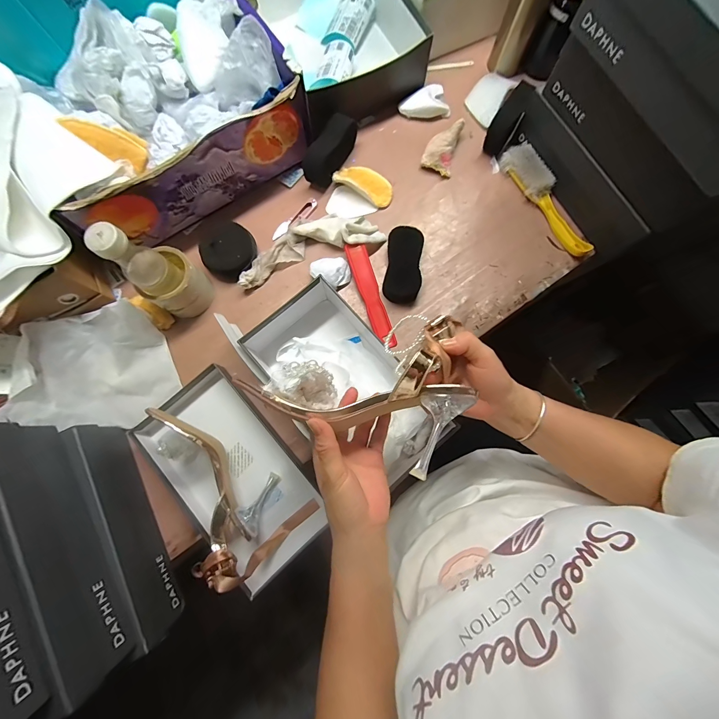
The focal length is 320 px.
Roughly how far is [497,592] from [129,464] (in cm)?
52.1

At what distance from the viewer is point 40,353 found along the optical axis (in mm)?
499

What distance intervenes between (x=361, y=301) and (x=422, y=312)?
0.107m

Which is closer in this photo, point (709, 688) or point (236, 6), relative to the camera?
point (709, 688)

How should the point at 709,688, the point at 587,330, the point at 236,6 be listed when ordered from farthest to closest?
the point at 587,330 > the point at 236,6 > the point at 709,688

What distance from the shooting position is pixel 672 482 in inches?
11.74

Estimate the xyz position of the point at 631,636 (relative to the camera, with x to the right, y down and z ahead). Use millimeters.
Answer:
(154, 157, 182)

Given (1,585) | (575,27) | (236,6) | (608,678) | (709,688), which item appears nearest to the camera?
(709,688)

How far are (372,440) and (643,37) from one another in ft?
1.778

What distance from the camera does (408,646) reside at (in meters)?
0.255

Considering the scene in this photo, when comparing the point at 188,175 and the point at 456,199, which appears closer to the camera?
the point at 188,175

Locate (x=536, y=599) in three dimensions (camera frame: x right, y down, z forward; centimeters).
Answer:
(12.6, 17.1, 22.9)

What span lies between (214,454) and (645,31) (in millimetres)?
735

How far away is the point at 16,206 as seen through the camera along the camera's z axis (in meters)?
0.427

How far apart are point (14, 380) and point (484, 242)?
0.769 meters

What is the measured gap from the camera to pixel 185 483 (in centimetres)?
50.5

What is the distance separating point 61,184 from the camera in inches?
17.51

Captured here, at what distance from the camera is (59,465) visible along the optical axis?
40.8 centimetres

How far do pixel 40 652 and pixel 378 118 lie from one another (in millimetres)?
872

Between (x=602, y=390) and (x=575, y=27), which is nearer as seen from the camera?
(x=575, y=27)

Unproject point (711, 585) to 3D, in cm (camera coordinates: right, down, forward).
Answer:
(19.8, 12.7, 18.1)

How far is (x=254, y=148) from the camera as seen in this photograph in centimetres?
51.6

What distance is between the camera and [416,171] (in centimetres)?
59.8
